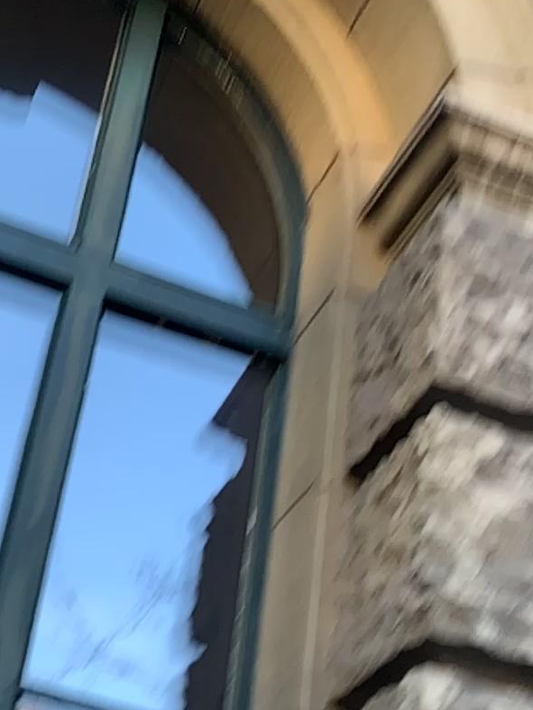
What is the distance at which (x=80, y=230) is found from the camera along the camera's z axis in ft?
11.0

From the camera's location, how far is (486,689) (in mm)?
2348

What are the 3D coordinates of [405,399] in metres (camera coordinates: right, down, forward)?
(0.26, 0.09, 2.76)

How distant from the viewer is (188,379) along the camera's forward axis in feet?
11.0

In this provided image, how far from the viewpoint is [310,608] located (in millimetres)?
2738

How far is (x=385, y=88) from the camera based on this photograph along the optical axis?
3.46 meters

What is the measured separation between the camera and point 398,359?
9.31 ft

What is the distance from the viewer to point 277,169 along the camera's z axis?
12.0 ft

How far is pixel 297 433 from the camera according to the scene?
312 cm

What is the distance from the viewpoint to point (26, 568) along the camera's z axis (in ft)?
9.14
